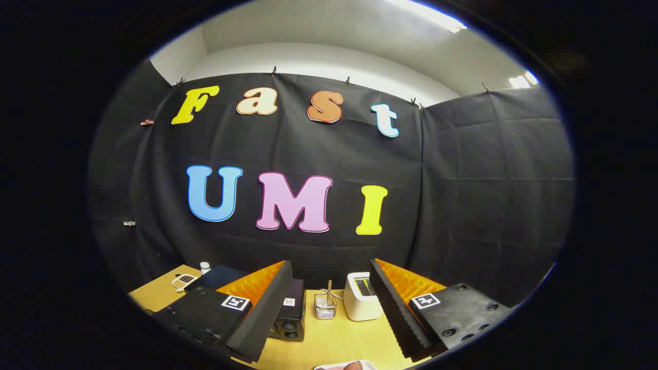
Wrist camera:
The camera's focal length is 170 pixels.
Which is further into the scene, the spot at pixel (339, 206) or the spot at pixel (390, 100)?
the spot at pixel (390, 100)
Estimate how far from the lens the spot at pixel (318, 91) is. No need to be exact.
866 millimetres
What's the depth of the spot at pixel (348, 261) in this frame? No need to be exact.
830 millimetres
